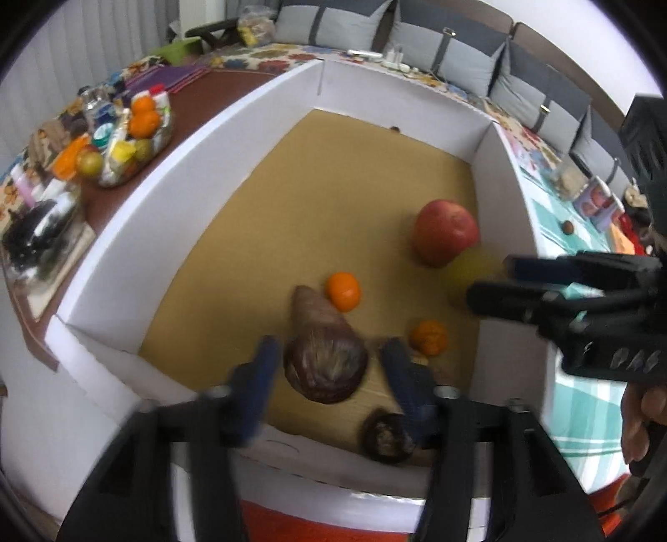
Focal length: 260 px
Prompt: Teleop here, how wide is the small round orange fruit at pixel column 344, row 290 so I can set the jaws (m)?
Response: 0.026 m.

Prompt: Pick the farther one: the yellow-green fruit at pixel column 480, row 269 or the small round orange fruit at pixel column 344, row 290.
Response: The small round orange fruit.

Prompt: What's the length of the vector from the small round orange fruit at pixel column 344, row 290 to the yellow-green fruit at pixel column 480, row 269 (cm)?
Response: 10.7 cm.

